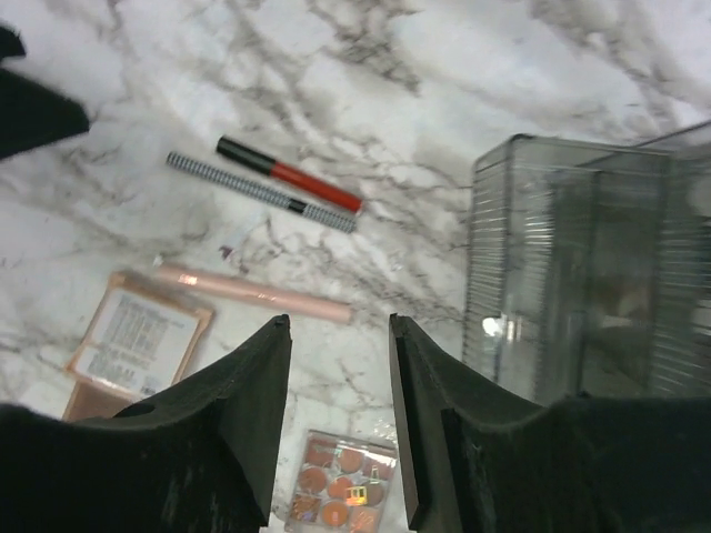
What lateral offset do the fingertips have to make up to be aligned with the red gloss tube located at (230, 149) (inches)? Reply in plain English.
Taken left-right from the claw, the red gloss tube located at (230, 149) is located 3.0 in to the left.
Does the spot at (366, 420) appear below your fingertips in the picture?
Yes.
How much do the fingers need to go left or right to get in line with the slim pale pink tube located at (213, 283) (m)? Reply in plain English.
For the fingers to line up with the slim pale pink tube located at (213, 283), the hand should shift 0.092 m to the left.
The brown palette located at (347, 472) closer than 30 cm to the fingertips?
Yes
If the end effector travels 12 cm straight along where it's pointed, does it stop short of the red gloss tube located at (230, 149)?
Yes
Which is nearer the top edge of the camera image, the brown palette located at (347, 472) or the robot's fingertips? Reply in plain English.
The robot's fingertips are closer to the top edge than the brown palette located at (347, 472).
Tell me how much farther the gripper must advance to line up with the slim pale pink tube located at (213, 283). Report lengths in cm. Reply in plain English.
Measured along the approach axis, the fingertips are short of the slim pale pink tube located at (213, 283) by 10.2 cm.
